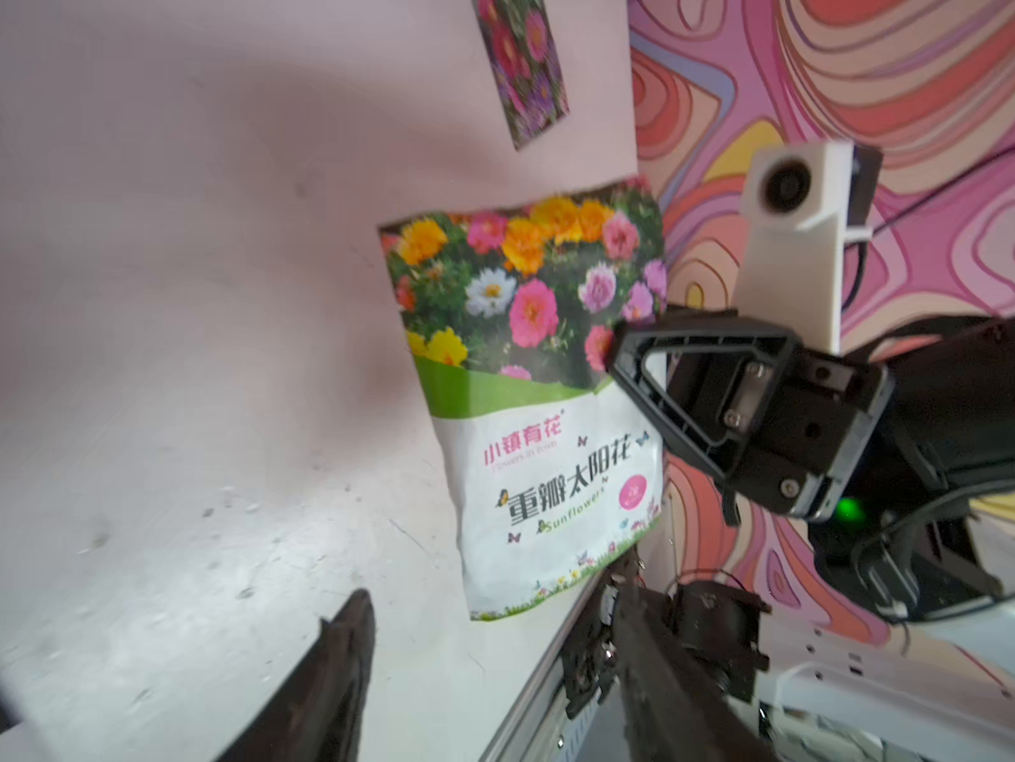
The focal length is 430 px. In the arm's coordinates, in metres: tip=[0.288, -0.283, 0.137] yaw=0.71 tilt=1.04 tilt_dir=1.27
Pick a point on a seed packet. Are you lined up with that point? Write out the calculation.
Seed packet: at (544, 423)
Spot straight below the gripper: (233, 518)
Error right in the image ≈ 0.058 m
Error up in the image ≈ 0.036 m
Image right, in the arm's axes = (cos(yaw), sin(yaw)) = (cos(0.71), sin(0.71)) = (0.758, 0.652)
Image up, in the arm's axes = (-sin(yaw), cos(yaw)) = (-0.652, 0.758)
Move = error right × image right + error up × image up = 0.058 × (0.758, 0.652) + 0.036 × (-0.652, 0.758) = (0.020, 0.065) m
Goal = tip + move = (0.288, -0.283) + (0.020, 0.065) = (0.308, -0.218) m
Distance to move = √(0.020² + 0.065²) = 0.068 m
Lined up (within 0.02 m)? 0.068 ≥ 0.02, so no
